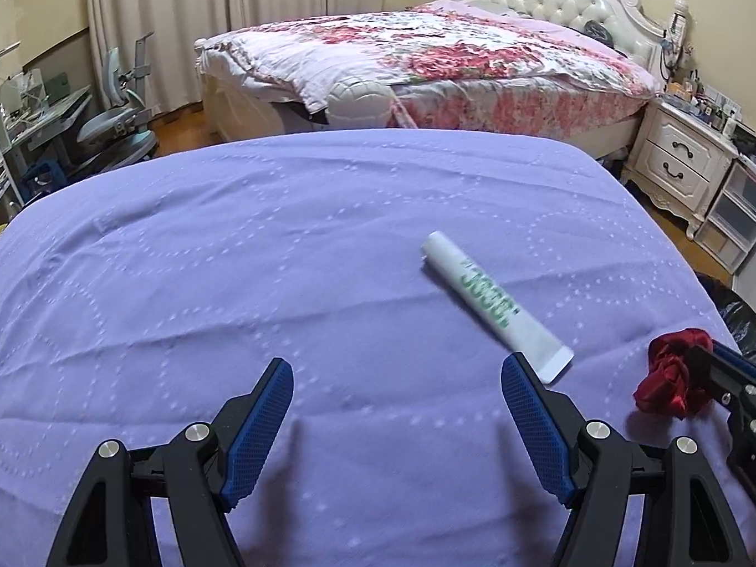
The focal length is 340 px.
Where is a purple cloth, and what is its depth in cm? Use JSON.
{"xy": [134, 301], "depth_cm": 15.5}
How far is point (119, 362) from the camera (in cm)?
12.8
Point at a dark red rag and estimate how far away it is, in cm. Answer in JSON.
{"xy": [667, 392], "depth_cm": 10.7}
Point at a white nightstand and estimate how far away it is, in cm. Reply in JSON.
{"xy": [676, 172], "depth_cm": 119.6}
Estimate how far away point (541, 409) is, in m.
0.081
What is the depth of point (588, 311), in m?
0.164
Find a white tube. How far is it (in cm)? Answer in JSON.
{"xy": [525, 337], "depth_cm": 14.6}
